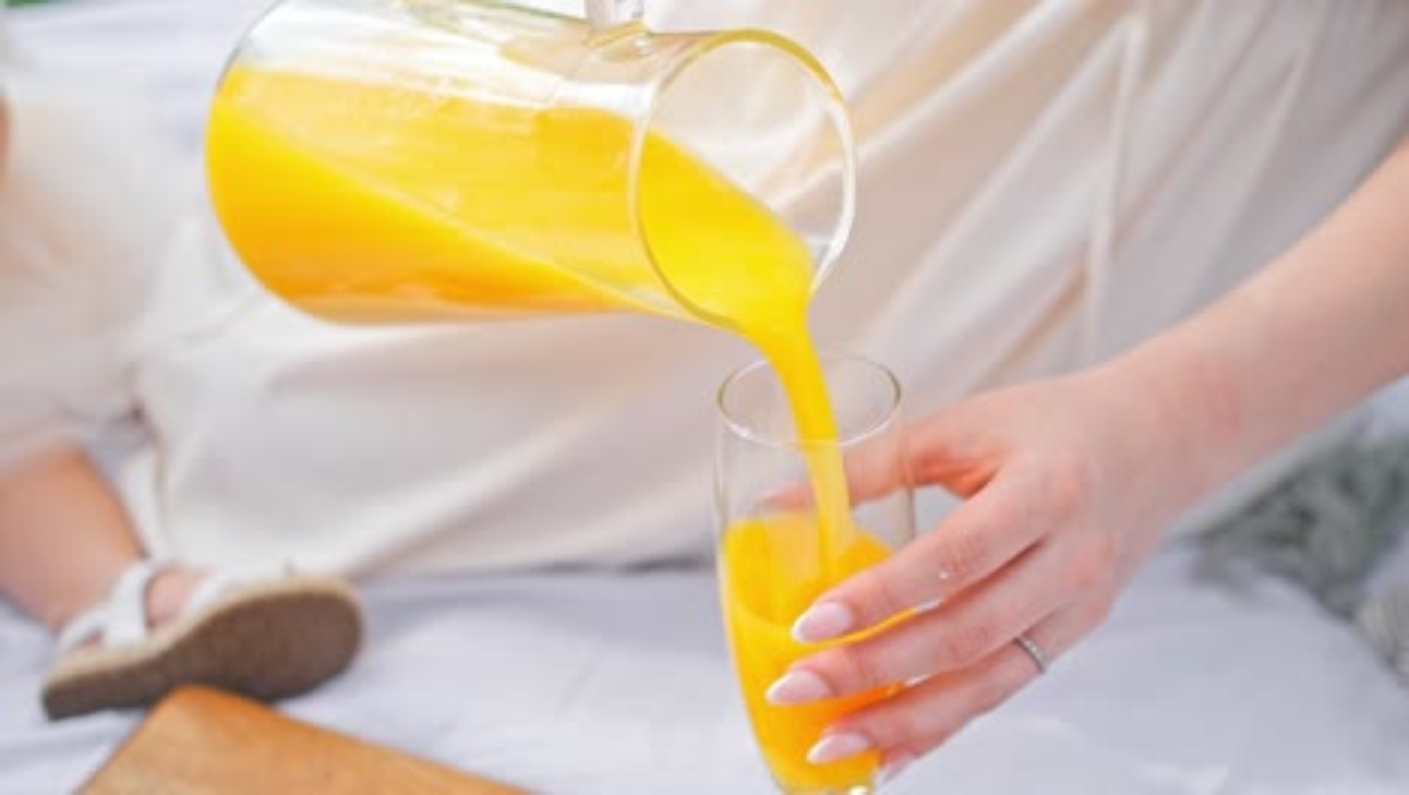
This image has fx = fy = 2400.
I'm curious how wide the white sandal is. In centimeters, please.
Around 5.3 centimetres

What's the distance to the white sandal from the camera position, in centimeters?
Around 96.7 centimetres

